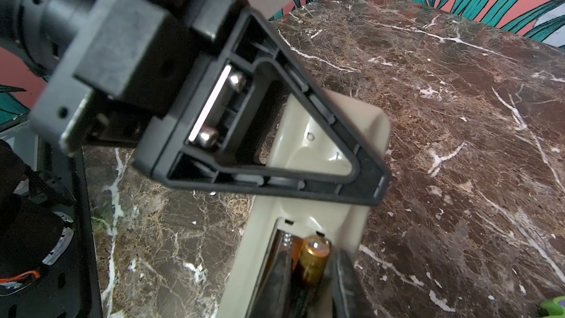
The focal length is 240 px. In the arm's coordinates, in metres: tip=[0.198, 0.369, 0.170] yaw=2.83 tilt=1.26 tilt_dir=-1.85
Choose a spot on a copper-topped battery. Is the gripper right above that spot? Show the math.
Copper-topped battery: pixel (313, 253)
Going straight down, the gripper lands at: (307, 263)
Error right in the picture ≈ 0.003 m
Error up in the picture ≈ 0.000 m
Picture right, in the arm's axes = (cos(yaw), sin(yaw)) = (cos(2.83), sin(2.83)) = (-0.952, 0.307)
Picture up, in the arm's axes = (-sin(yaw), cos(yaw)) = (-0.307, -0.952)
Move = error right × picture right + error up × picture up = 0.003 × (-0.952, 0.307) + 0.000 × (-0.307, -0.952) = (-0.003, 0.001) m
Target = tip + move = (0.198, 0.369) + (-0.003, 0.001) = (0.195, 0.370) m
Distance to move = √((-0.003)² + 0.001²) = 0.003 m
Lined up (within 0.02 m)? 0.003 < 0.02, so yes
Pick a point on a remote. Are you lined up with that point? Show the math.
Remote: pixel (362, 124)
Going straight down, the gripper lands at: (307, 263)
Error right in the picture ≈ 0.026 m
Error up in the picture ≈ 0.041 m
Picture right, in the arm's axes = (cos(yaw), sin(yaw)) = (cos(2.83), sin(2.83)) = (-0.952, 0.307)
Picture up, in the arm's axes = (-sin(yaw), cos(yaw)) = (-0.307, -0.952)
Move = error right × picture right + error up × picture up = 0.026 × (-0.952, 0.307) + 0.041 × (-0.307, -0.952) = (-0.037, -0.031) m
Target = tip + move = (0.198, 0.369) + (-0.037, -0.031) = (0.161, 0.338) m
Distance to move = √((-0.037)² + (-0.031)²) = 0.048 m
Lined up (within 0.02 m)? 0.048 ≥ 0.02, so no
